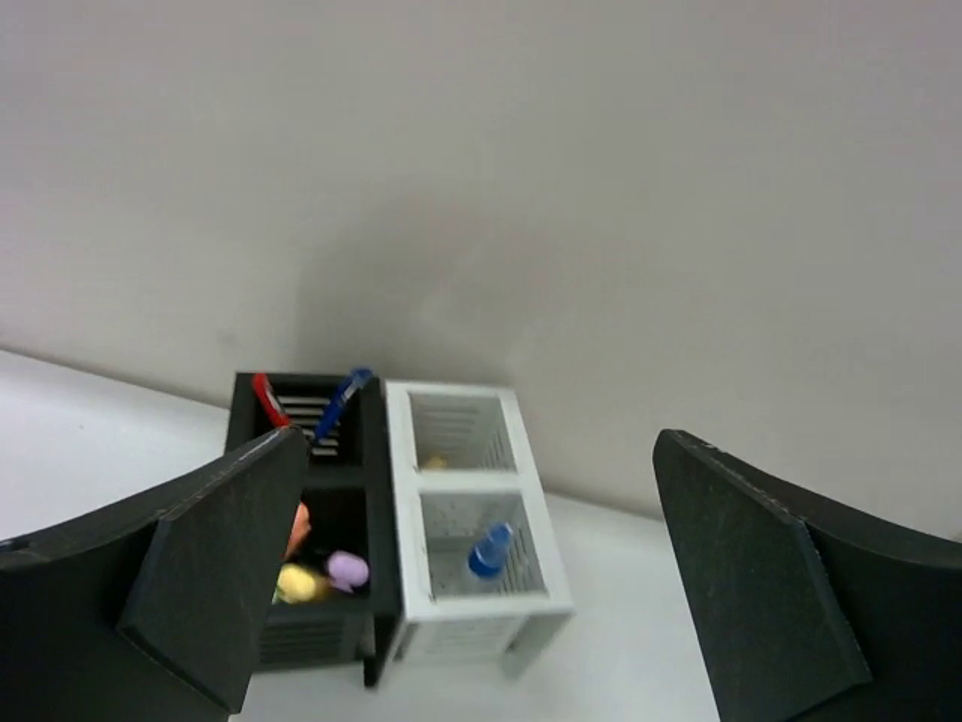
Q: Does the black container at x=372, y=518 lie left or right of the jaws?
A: left
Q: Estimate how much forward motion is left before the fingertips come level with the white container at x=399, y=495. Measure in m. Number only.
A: 0.109
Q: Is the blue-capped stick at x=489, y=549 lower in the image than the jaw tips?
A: yes
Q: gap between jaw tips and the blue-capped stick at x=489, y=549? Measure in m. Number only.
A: 0.248
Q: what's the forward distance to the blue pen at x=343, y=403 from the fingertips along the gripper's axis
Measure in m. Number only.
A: 0.188
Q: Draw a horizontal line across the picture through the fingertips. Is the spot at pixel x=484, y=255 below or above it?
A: above
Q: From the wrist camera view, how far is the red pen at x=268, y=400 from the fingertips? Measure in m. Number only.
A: 0.320
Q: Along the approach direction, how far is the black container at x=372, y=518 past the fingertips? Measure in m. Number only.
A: 0.090
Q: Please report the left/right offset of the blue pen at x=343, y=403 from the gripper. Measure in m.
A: left 0.102
